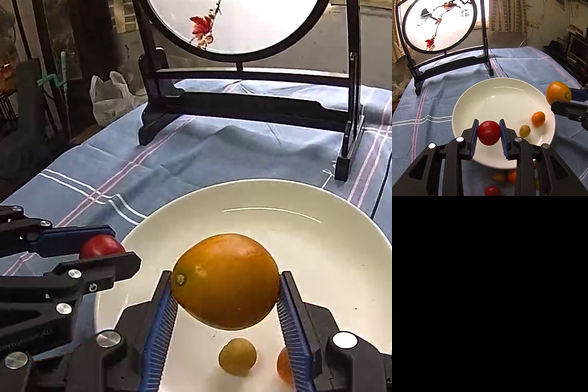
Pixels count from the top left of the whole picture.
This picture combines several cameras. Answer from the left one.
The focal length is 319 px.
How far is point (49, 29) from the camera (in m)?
1.45
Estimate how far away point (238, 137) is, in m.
0.49
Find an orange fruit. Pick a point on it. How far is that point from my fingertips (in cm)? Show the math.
Where the fingertips would meet: at (230, 286), depth: about 12.9 cm
Orange fruit: at (225, 280), depth: about 10.3 cm
Forward = object depth - fingertip depth = 10.3 - 12.9 = -2.6 cm
Right of the fingertips: about -0.2 cm
Down from the fingertips: about -1.0 cm
Distance = sqrt(forward^2 + right^2 + down^2) = sqrt((-2.6)^2 + (-0.2)^2 + (-1.0)^2) = 2.8 cm
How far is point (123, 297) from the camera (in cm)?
26.7
